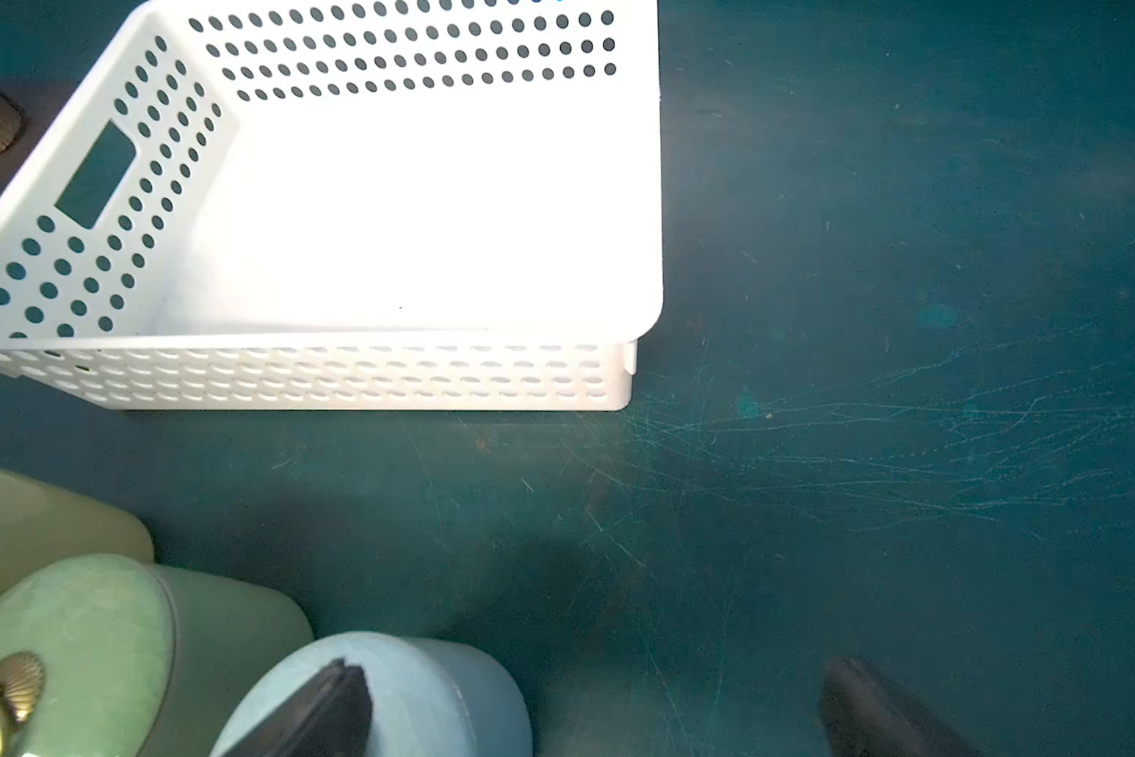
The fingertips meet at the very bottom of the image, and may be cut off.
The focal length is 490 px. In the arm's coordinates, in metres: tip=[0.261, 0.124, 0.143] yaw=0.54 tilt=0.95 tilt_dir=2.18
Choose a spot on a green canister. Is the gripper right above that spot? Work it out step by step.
Green canister: pixel (94, 681)
Spot straight below the gripper: (615, 702)
Gap right in the image ≈ -0.157 m
Gap up in the image ≈ 0.003 m
Image right, in the arm's axes = (cos(yaw), sin(yaw)) = (cos(0.54), sin(0.54)) = (0.858, 0.514)
Image up, in the arm's axes = (-sin(yaw), cos(yaw)) = (-0.514, 0.858)
Move = gap right · image right + gap up · image up = -0.157 · (0.858, 0.514) + 0.003 · (-0.514, 0.858) = (-0.136, -0.078) m
Target = tip + move = (0.261, 0.124) + (-0.136, -0.078) = (0.125, 0.046) m
Length of the move = √((-0.136)² + (-0.078)²) = 0.157 m
Lined up (within 0.02 m)? 0.157 ≥ 0.02, so no
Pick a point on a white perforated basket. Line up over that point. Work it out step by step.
White perforated basket: pixel (373, 227)
Spot straight below the gripper: (615, 702)
Gap right in the image ≈ -0.163 m
Gap up in the image ≈ 0.269 m
Image right, in the arm's axes = (cos(yaw), sin(yaw)) = (cos(0.54), sin(0.54)) = (0.858, 0.514)
Image up, in the arm's axes = (-sin(yaw), cos(yaw)) = (-0.514, 0.858)
Move = gap right · image right + gap up · image up = -0.163 · (0.858, 0.514) + 0.269 · (-0.514, 0.858) = (-0.278, 0.147) m
Target = tip + move = (0.261, 0.124) + (-0.278, 0.147) = (-0.017, 0.271) m
Length of the move = √((-0.278)² + 0.147²) = 0.314 m
Lined up before the move (within 0.02 m)? 0.314 ≥ 0.02, so no
